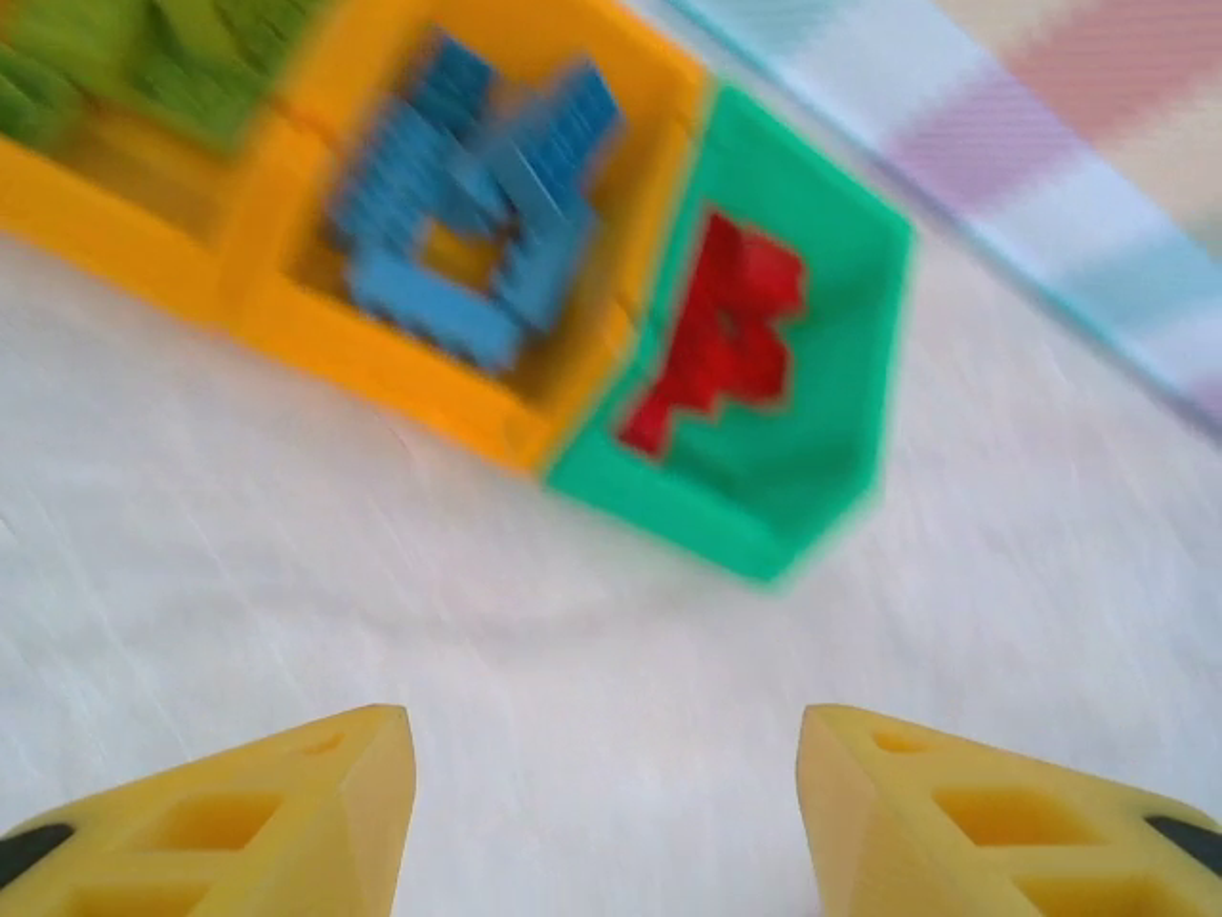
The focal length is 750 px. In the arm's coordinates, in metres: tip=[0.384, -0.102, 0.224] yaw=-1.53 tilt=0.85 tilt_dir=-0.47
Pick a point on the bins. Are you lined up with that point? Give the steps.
Bins: at (411, 371)
Spot straight below the gripper: (324, 693)
Error right in the image ≈ 0.013 m
Error up in the image ≈ 0.110 m
Image right, in the arm's axes = (cos(yaw), sin(yaw)) = (cos(-1.53), sin(-1.53)) = (0.041, -0.999)
Image up, in the arm's axes = (-sin(yaw), cos(yaw)) = (0.999, 0.041)
Move = error right × image right + error up × image up = 0.013 × (0.041, -0.999) + 0.110 × (0.999, 0.041) = (0.110, -0.008) m
Goal = tip + move = (0.384, -0.102) + (0.110, -0.008) = (0.494, -0.110) m
Length of the move = √(0.110² + (-0.008)²) = 0.110 m
Lined up (within 0.02 m)? 0.110 ≥ 0.02, so no
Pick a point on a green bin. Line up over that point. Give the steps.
Green bin: at (764, 499)
Spot straight below the gripper: (324, 693)
Error right in the image ≈ 0.182 m
Error up in the image ≈ 0.082 m
Image right, in the arm's axes = (cos(yaw), sin(yaw)) = (cos(-1.53), sin(-1.53)) = (0.041, -0.999)
Image up, in the arm's axes = (-sin(yaw), cos(yaw)) = (0.999, 0.041)
Move = error right × image right + error up × image up = 0.182 × (0.041, -0.999) + 0.082 × (0.999, 0.041) = (0.089, -0.178) m
Goal = tip + move = (0.384, -0.102) + (0.089, -0.178) = (0.473, -0.280) m
Length of the move = √(0.089² + (-0.178)²) = 0.199 m
Lined up already (within 0.02 m)? 0.199 ≥ 0.02, so no
